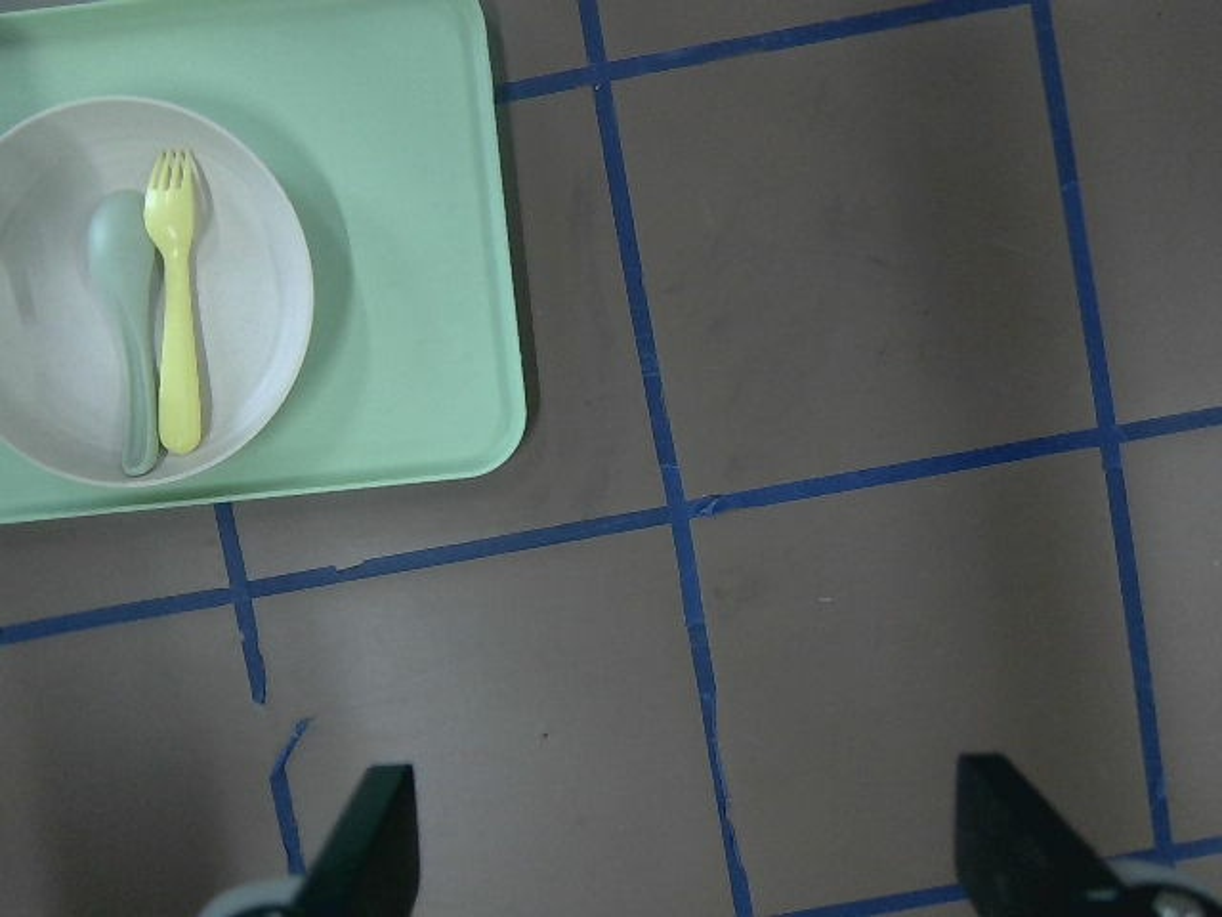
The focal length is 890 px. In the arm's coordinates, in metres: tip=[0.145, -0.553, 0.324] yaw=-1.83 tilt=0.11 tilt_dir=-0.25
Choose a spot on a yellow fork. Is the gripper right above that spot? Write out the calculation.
Yellow fork: at (172, 182)
Spot straight below the gripper: (644, 570)
Gap right in the image ~ -0.241 m
Gap up in the image ~ 0.210 m
Image right, in the arm's axes = (cos(yaw), sin(yaw)) = (cos(-1.83), sin(-1.83)) = (-0.256, -0.967)
Image up, in the arm's axes = (-sin(yaw), cos(yaw)) = (0.967, -0.256)
Move = gap right * image right + gap up * image up = -0.241 * (-0.256, -0.967) + 0.210 * (0.967, -0.256) = (0.265, 0.179) m
Target = tip + move = (0.145, -0.553) + (0.265, 0.179) = (0.410, -0.374) m
Length of the move = sqrt(0.265**2 + 0.179**2) = 0.320 m
Lined up (within 0.02 m)? 0.320 >= 0.02, so no
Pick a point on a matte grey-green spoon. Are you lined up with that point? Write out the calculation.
Matte grey-green spoon: at (121, 247)
Spot straight below the gripper: (644, 570)
Gap right in the image ~ -0.272 m
Gap up in the image ~ 0.179 m
Image right, in the arm's axes = (cos(yaw), sin(yaw)) = (cos(-1.83), sin(-1.83)) = (-0.256, -0.967)
Image up, in the arm's axes = (-sin(yaw), cos(yaw)) = (0.967, -0.256)
Move = gap right * image right + gap up * image up = -0.272 * (-0.256, -0.967) + 0.179 * (0.967, -0.256) = (0.243, 0.217) m
Target = tip + move = (0.145, -0.553) + (0.243, 0.217) = (0.388, -0.336) m
Length of the move = sqrt(0.243**2 + 0.217**2) = 0.326 m
Lined up (within 0.02 m)? 0.326 >= 0.02, so no
